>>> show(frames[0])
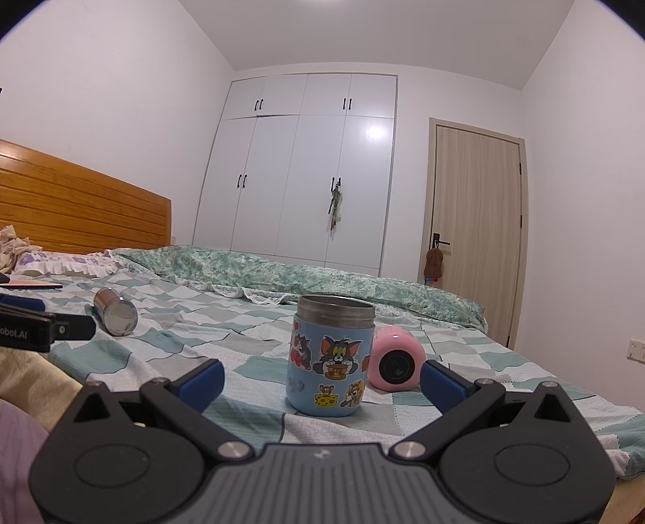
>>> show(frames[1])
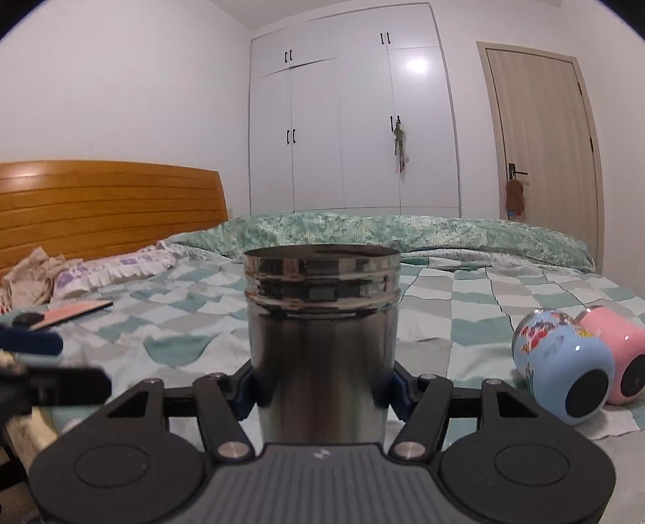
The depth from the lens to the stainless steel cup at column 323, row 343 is 88 mm.
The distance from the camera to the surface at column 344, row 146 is 2125 mm.
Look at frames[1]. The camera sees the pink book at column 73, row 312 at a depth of 533 mm.
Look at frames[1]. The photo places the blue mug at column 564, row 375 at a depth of 169 mm.
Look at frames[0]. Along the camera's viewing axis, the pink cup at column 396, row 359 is 365 mm out.
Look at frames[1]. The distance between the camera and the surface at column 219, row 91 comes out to 1941 mm.
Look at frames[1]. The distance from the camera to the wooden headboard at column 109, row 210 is 1199 mm.
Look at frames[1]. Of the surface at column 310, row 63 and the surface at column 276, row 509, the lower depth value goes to the surface at column 276, row 509.
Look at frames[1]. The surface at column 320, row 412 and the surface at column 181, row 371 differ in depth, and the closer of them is the surface at column 320, row 412.
